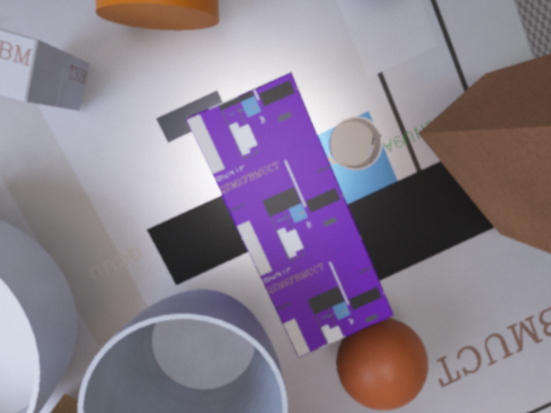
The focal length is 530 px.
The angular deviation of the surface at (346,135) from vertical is 90 deg.
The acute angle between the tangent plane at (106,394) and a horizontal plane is 84 deg.
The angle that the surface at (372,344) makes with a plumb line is 39 deg.
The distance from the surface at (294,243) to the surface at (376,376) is 9 cm.
